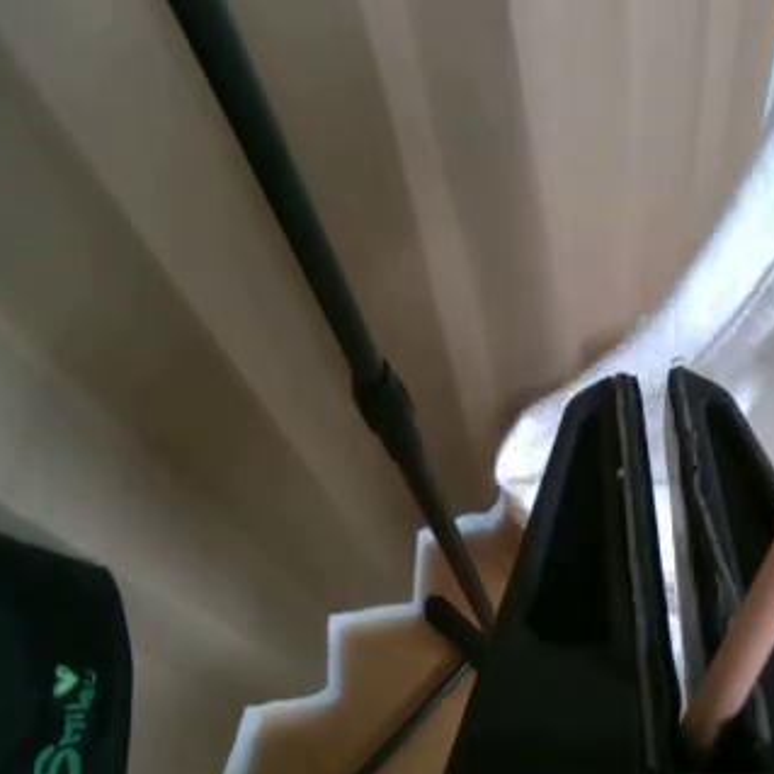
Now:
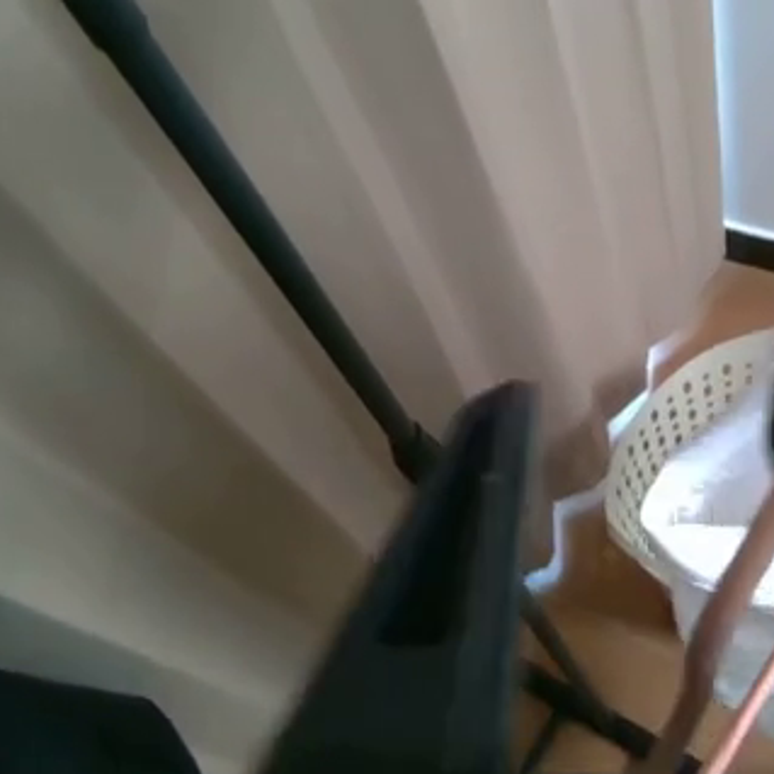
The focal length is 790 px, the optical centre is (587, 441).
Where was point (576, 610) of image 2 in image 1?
[509, 567]
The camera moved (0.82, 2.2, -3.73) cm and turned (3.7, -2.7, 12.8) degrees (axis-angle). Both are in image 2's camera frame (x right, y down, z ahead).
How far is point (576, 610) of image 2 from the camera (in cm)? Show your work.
Match in image 1: (509, 567)
Lens distortion: small
With the camera's turn undone = (509, 567) rotated by (-3.7, 2.7, -12.8) degrees = (581, 629)
Shift in y = 629 − 610 = 19 px
Pixels from centre = 629 − 441 = 188 px
Depth = (focal length × move down − pixels from centre × move ahead) / shift = (790 × 2.2 − 188 × (-3.73)) / 19 = (1738 − (-701.24)) / 19 = 2439.24 / 19 = 128.4 cm
